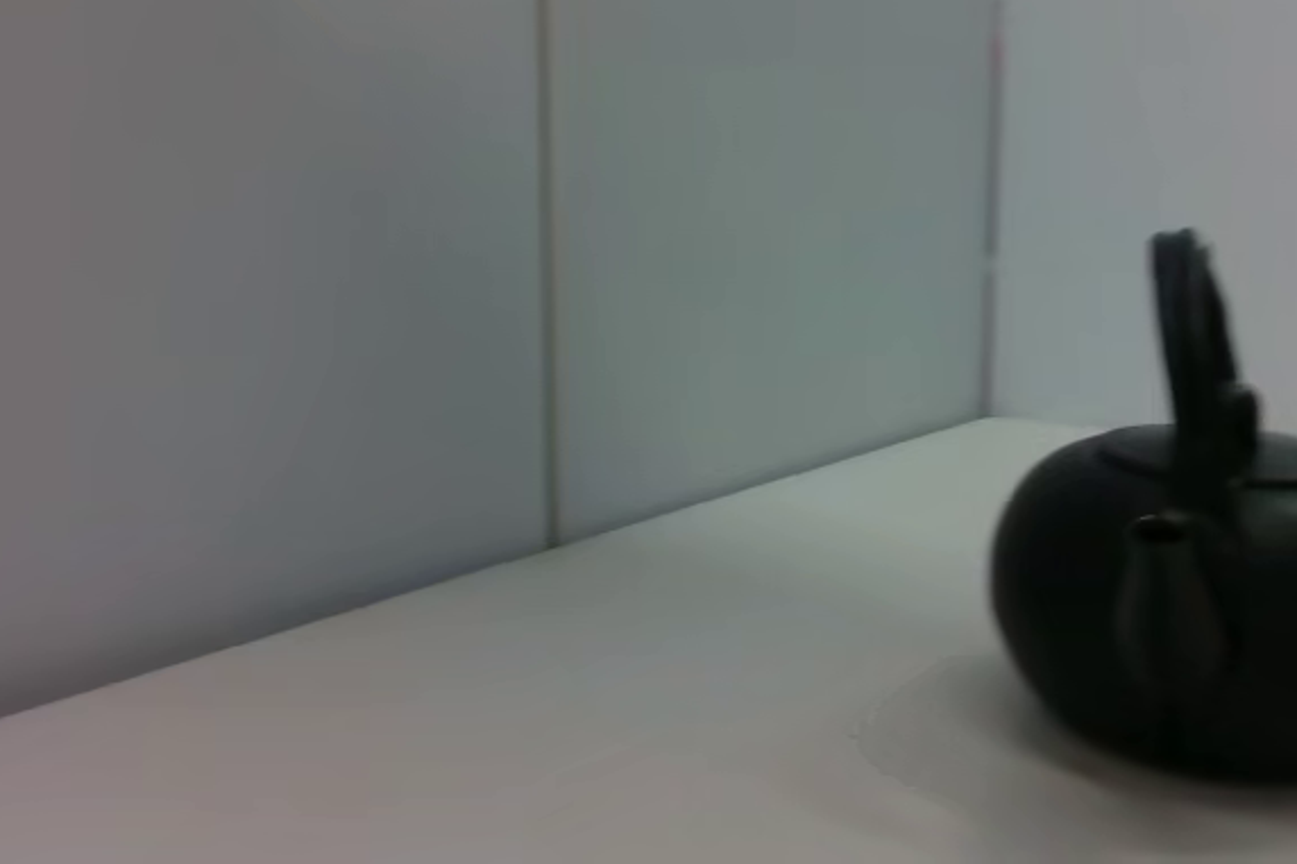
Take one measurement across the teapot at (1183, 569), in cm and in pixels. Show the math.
Physical size ≈ 15.7 cm
Edge pixels: (1183, 232), (1183, 769)
Apparent size = 769 - 232 = 537 px
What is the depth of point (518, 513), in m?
0.615
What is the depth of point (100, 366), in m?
0.469
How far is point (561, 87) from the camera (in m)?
0.607
